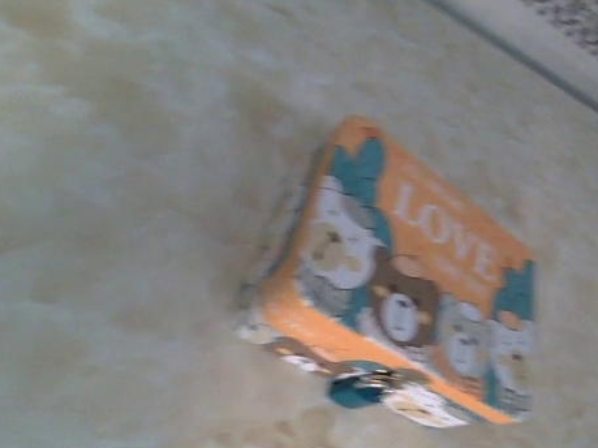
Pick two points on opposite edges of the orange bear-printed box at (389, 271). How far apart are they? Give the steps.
Actual size ~ 18.4 cm
Edges: (273, 213), (533, 343)
Size in the image = sqrt((533 - 273)**2 + (343 - 213)**2) = 291 px
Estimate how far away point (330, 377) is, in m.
0.311
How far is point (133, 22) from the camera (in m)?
0.309
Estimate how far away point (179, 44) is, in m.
0.325
